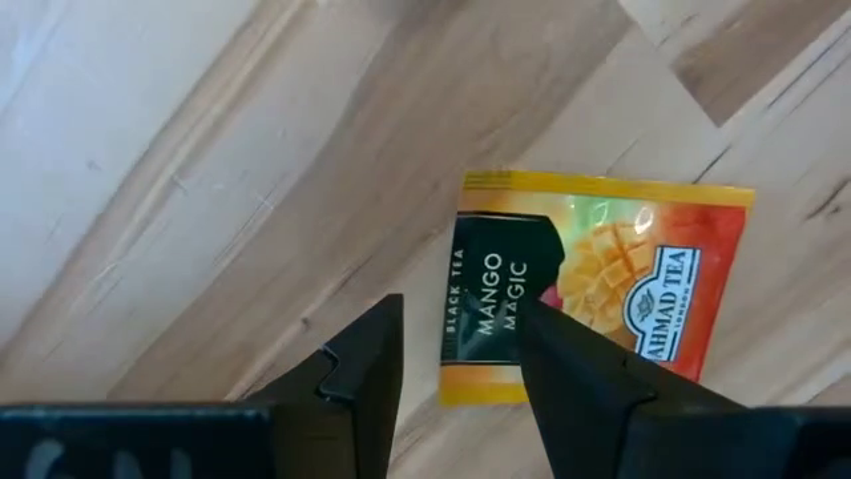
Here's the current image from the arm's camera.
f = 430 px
1. I want to know how far the mango tea packet near <584, 288> is from the camera. I need it in centimeters.
11.3 centimetres
2. Give the horizontal offset in the image from the fingertips to the mango tea packet near <584, 288>. I need it in centimeters.
right by 3.1 centimetres
